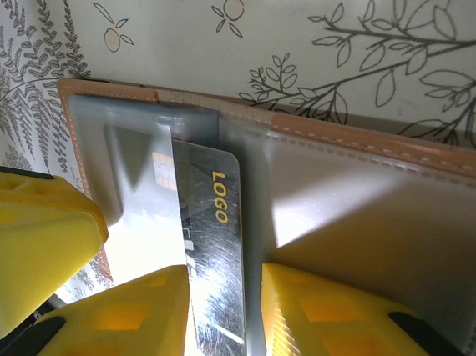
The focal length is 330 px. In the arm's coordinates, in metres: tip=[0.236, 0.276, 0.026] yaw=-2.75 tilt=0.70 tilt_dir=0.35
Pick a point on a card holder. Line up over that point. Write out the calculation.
Card holder: pixel (375, 212)
Spot straight below the gripper: (233, 271)
Error right in the image ≈ 0.033 m
Error up in the image ≈ 0.031 m
Image right, in the arm's axes = (cos(yaw), sin(yaw)) = (cos(-2.75), sin(-2.75)) = (-0.924, -0.382)
Image up, in the arm's axes = (-sin(yaw), cos(yaw)) = (0.382, -0.924)
Move = error right * image right + error up * image up = 0.033 * (-0.924, -0.382) + 0.031 * (0.382, -0.924) = (-0.019, -0.041) m
Goal = tip + move = (0.236, 0.276) + (-0.019, -0.041) = (0.217, 0.235) m
Distance to move = sqrt((-0.019)^2 + (-0.041)^2) = 0.045 m
Lined up to begin with (within 0.02 m)? 0.045 >= 0.02, so no
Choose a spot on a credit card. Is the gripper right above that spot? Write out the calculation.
Credit card: pixel (206, 170)
Spot straight below the gripper: (233, 271)
Error right in the image ≈ -0.009 m
Error up in the image ≈ 0.032 m
Image right, in the arm's axes = (cos(yaw), sin(yaw)) = (cos(-2.75), sin(-2.75)) = (-0.924, -0.382)
Image up, in the arm's axes = (-sin(yaw), cos(yaw)) = (0.382, -0.924)
Move = error right * image right + error up * image up = -0.009 * (-0.924, -0.382) + 0.032 * (0.382, -0.924) = (0.021, -0.026) m
Goal = tip + move = (0.236, 0.276) + (0.021, -0.026) = (0.257, 0.250) m
Distance to move = sqrt(0.021^2 + (-0.026)^2) = 0.033 m
Lined up (within 0.02 m)? 0.033 >= 0.02, so no
